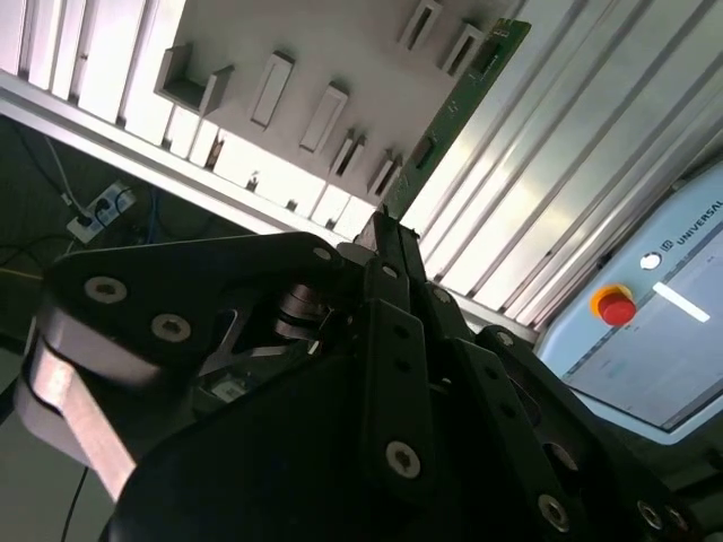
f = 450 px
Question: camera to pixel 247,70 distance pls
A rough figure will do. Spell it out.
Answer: Thirty-four centimetres.

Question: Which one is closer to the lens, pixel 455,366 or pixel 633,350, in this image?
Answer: Pixel 455,366.

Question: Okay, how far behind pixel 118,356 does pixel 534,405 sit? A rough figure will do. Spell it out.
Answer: Four centimetres.

